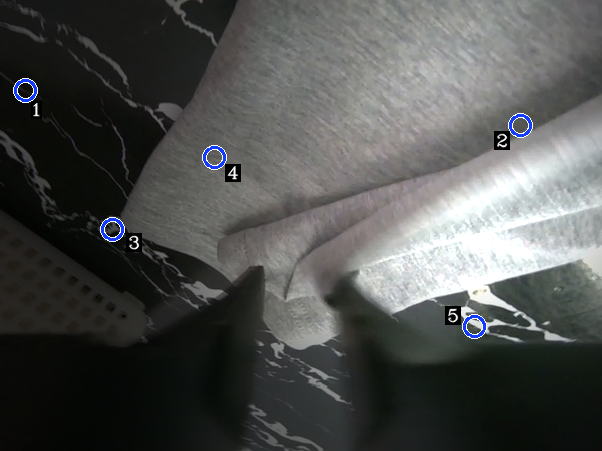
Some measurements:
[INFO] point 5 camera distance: 0.20 m
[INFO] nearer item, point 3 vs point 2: point 2
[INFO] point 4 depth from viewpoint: 0.16 m
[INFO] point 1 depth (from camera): 0.18 m
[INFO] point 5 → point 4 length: 0.16 m
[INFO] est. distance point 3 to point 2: 0.23 m
